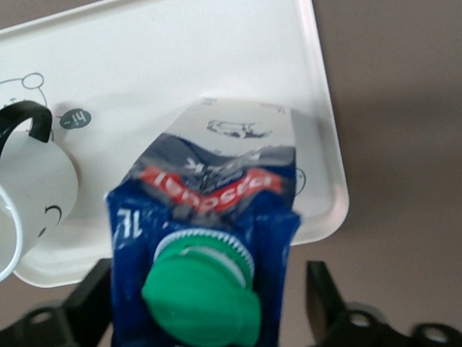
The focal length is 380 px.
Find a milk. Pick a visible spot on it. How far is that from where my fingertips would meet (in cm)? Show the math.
Where the fingertips would meet: at (215, 274), depth ≈ 16.4 cm
Milk: at (208, 184), depth ≈ 14.9 cm
Forward = object depth − fingertip depth = 14.9 − 16.4 = -1.5 cm
Right of the fingertips ≈ -0.1 cm
Down from the fingertips ≈ -4.1 cm
Straight-line distance = √(forward² + right² + down²) = √((-1.5)² + (-0.1)² + (-4.1)²) = 4.4 cm
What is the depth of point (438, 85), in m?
0.28
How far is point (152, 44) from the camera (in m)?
0.28
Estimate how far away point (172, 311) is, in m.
0.11
